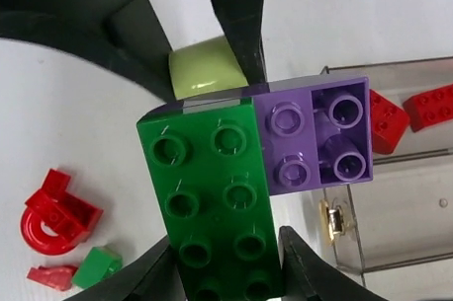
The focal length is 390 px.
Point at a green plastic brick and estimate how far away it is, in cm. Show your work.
Position in the image: (203, 154)
Opposite edges: (162, 215), (268, 197)
Size in the image = sqrt((268 - 162)^2 + (215 - 197)^2) = 108 px
Actual size: about 3.1 cm
Distance = focal length * actual size / size in the image = 390 * 3.1 / 108 = 11.2 cm
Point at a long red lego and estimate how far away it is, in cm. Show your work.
Position in the image: (440, 105)
Opposite edges: (438, 88), (448, 119)
Size in the image = sqrt((448 - 438)^2 + (119 - 88)^2) = 33 px
Actual size: about 3.0 cm
Distance = focal length * actual size / size in the image = 390 * 3.0 / 33 = 35.5 cm
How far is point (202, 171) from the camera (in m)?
0.11
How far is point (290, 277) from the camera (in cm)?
10.4
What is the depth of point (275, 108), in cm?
10.9
